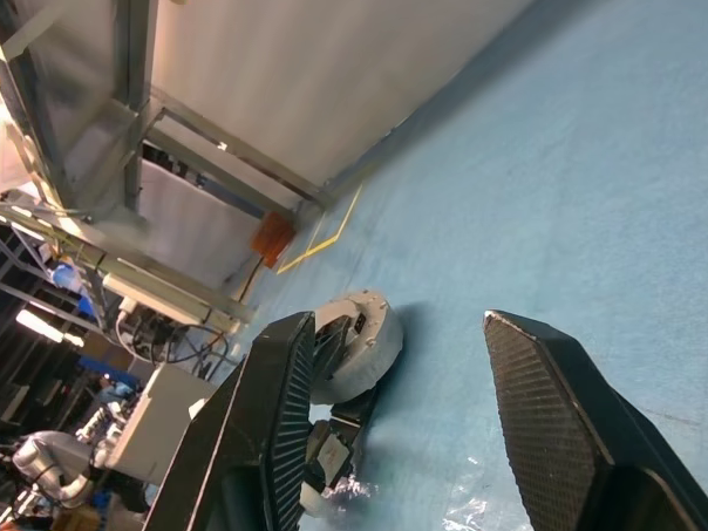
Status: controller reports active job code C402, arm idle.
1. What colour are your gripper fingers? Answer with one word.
Black
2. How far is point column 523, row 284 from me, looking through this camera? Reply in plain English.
Point column 523, row 284 sits 28.2 cm from the camera.
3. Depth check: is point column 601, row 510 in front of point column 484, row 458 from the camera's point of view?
Yes.
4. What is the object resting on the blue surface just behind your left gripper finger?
It is a round, light grey part with small holes around its rim, partly hidden by the finger.
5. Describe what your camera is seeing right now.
Two black ridged gripper fingers reach over a blue surface with a round grey part behind the left one, and a metal frame, cables and workshop equipment are visible on the left.
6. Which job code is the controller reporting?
The controller is reporting job code C402.
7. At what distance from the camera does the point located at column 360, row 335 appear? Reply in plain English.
The point located at column 360, row 335 appears at a camera distance of 33.5 cm.
